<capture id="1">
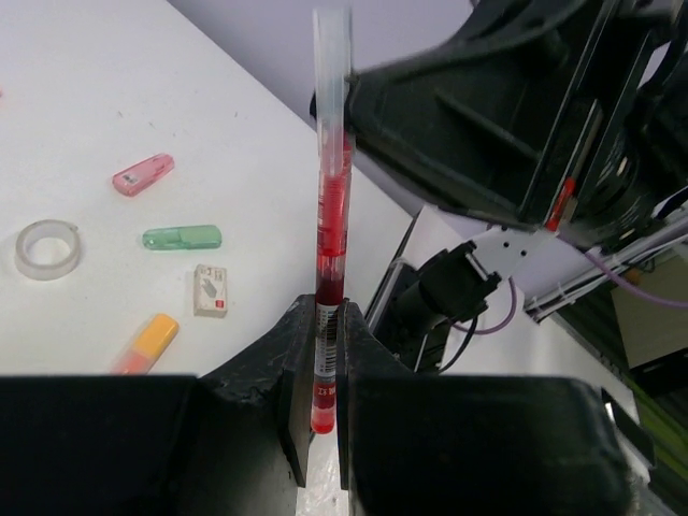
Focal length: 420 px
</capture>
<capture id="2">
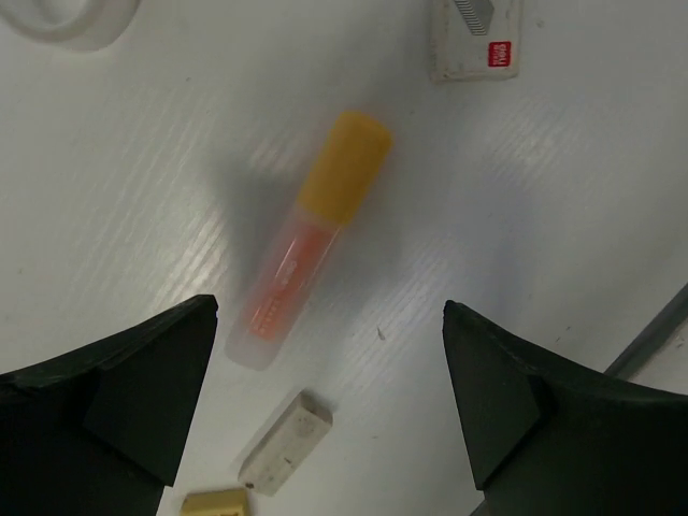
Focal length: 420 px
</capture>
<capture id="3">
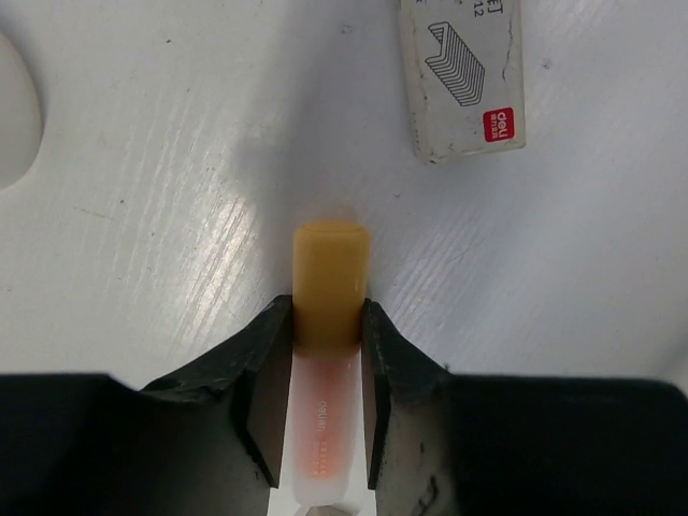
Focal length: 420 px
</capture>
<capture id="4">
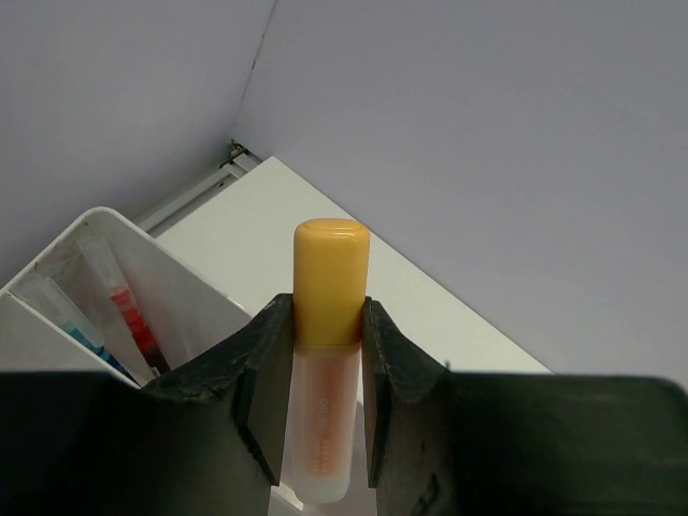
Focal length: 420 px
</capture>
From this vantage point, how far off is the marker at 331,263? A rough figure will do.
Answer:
roughly 5 inches
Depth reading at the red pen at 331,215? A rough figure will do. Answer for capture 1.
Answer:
roughly 5 inches
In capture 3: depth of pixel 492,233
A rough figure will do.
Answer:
roughly 6 inches
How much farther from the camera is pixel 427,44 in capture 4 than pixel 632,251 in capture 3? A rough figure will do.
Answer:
8 inches
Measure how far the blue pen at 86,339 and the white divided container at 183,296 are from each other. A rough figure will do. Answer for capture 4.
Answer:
roughly 2 inches
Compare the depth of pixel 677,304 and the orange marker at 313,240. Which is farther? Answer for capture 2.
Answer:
pixel 677,304
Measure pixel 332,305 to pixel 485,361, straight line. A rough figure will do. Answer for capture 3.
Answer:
roughly 3 inches
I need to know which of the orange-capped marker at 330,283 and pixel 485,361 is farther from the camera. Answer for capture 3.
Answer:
pixel 485,361
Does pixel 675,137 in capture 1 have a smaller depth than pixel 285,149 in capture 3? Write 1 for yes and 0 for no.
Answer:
0
